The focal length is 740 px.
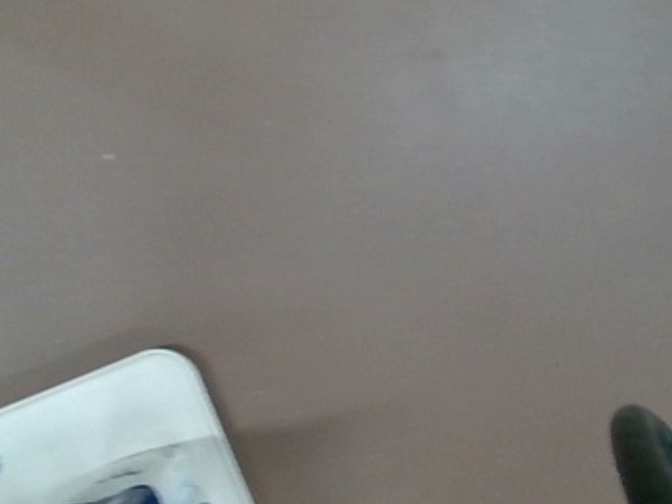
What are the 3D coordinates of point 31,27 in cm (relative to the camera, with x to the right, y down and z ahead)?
(-24.9, -18.4, 59.9)

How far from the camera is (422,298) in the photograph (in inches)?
24.28

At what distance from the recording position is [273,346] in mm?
620

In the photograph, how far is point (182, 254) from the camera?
0.61 meters

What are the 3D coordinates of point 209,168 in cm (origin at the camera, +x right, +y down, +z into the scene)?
(-10.5, -6.8, 60.8)

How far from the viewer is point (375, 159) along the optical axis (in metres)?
0.61

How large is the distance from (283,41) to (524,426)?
378mm

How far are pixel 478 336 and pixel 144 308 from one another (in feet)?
0.92

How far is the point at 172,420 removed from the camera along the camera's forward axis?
617mm

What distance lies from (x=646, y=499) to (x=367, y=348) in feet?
1.63

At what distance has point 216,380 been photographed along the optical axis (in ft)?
2.04

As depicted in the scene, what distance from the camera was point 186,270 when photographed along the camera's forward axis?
0.61 meters

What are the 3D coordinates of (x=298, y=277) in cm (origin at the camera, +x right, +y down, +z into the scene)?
(-3.1, 2.1, 61.5)

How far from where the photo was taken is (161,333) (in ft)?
2.03

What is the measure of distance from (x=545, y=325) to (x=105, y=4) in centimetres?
44.7

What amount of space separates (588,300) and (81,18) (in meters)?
0.48

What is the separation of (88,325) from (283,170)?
20.9cm

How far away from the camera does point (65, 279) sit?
24.21 inches
